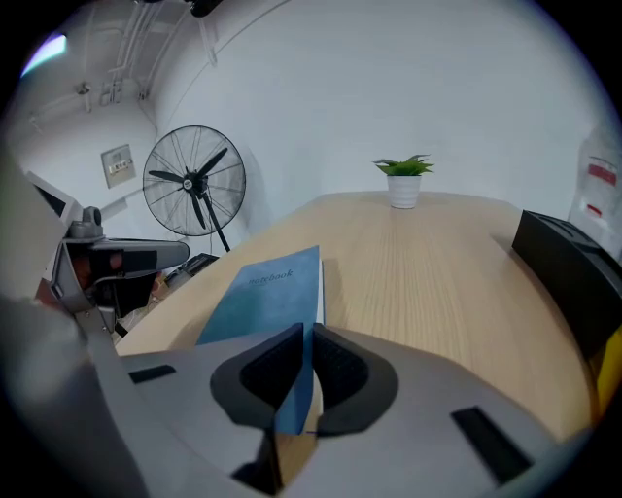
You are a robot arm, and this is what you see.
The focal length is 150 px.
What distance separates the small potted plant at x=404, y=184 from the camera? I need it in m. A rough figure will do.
0.35 metres
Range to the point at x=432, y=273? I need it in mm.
166 millimetres
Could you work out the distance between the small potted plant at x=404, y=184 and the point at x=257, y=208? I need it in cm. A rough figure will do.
103 centimetres
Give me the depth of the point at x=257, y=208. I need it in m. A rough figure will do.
1.10 metres
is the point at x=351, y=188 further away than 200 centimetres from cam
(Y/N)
N
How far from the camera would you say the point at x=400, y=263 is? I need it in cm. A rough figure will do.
20 centimetres
